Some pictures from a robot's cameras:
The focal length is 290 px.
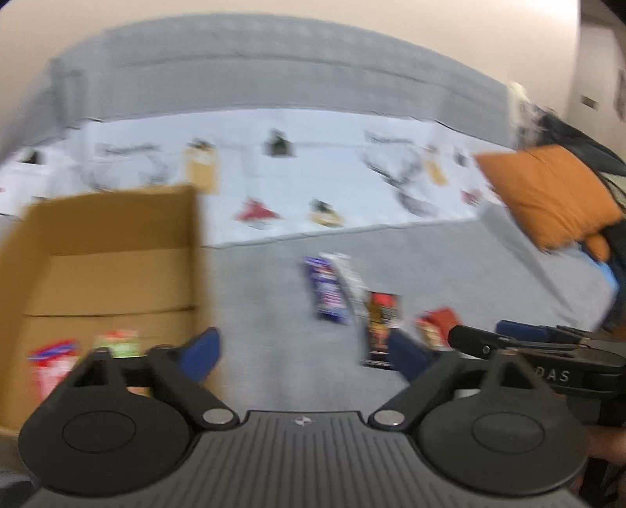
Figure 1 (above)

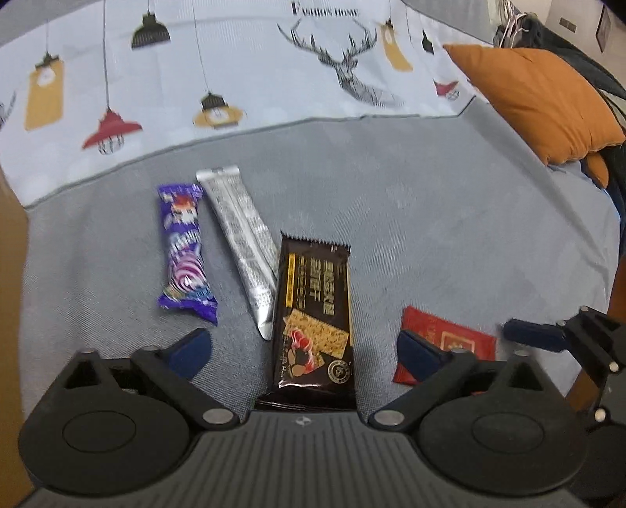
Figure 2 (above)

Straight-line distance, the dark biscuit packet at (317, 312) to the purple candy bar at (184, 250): 93 millimeters.
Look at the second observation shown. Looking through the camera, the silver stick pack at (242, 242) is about 201 millimeters away.
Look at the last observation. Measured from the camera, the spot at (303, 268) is 182 millimeters away.
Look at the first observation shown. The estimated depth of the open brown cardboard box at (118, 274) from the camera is 350 millimeters.
